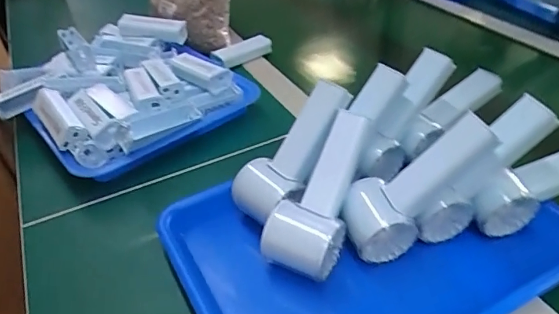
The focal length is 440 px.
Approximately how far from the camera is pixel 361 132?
1.331 feet

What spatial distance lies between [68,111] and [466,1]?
855mm

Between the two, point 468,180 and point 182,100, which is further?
point 182,100

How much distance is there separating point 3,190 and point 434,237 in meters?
0.512

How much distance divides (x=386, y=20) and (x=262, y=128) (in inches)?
26.94

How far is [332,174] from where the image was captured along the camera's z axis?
1.289ft

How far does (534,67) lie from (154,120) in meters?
0.701

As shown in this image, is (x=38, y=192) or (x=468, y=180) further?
(x=38, y=192)

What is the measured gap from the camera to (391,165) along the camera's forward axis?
461 mm

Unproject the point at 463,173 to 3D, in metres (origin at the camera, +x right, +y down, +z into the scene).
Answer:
(0.151, 0.013, 0.369)

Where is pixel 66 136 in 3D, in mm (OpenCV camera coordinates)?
(-240, -23, 496)

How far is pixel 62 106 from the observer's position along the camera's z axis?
54.4 cm

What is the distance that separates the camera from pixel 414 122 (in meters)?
0.470

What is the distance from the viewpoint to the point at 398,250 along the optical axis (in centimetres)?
39.4

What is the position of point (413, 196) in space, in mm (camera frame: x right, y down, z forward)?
(113, 34, 379)

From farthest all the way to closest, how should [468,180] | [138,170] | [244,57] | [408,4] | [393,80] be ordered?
[408,4]
[244,57]
[138,170]
[393,80]
[468,180]

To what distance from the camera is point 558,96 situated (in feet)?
2.852

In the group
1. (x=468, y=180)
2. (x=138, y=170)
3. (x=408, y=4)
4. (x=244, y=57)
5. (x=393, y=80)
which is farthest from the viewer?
(x=408, y=4)

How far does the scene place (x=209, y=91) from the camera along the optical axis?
1.947ft

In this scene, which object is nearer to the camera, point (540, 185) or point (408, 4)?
point (540, 185)

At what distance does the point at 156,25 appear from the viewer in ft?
2.308

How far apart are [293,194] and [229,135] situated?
0.178 m

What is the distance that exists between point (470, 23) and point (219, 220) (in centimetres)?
87.5
